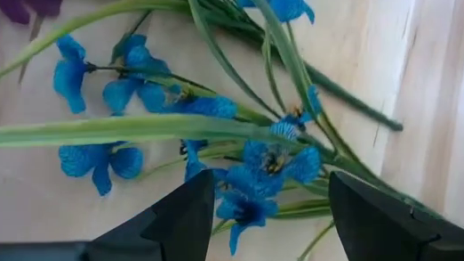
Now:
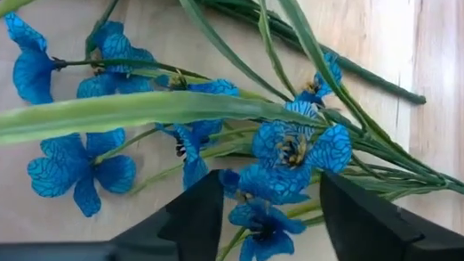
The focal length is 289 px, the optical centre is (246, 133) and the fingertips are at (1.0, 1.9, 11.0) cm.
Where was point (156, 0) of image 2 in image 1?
[176, 17]
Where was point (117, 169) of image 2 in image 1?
[128, 159]
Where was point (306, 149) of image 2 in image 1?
[284, 161]
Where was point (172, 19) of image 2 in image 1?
[188, 35]
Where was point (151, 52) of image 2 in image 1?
[166, 61]
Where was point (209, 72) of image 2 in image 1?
[213, 82]
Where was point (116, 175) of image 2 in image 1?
[126, 163]
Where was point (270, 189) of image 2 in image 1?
[249, 187]
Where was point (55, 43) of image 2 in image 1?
[89, 48]
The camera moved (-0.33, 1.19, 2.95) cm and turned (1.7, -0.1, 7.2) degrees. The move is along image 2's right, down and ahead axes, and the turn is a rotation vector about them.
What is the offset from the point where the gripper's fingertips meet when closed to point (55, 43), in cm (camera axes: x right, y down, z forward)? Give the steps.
Same point in image 1: (89, 48)
Lens distortion: small
Without the rotation = (89, 48) rotated by (-1.7, 0.1, -7.2) degrees = (82, 77)
Shift in y = 77 - 43 = 34 px
Pixels from centre = 77 - 133 = -56 px
Depth = (focal length × move down - pixels from centre × move ahead) / shift = (289 × 1.19 - (-56) × 2.95) / 34 = (343.91 - (-165.2)) / 34 = 509.11 / 34 = 15.0 cm
Right of the camera ≈ -10.1 cm
Down from the camera ≈ -4.7 cm
Offset = (right, down, depth) - fingertips = (-10.1, -4.7, 15.0) - (1.0, 1.9, 11.0) = (-11.1, -6.6, 4.0) cm
If I closed now, would that point be between the fingertips? no
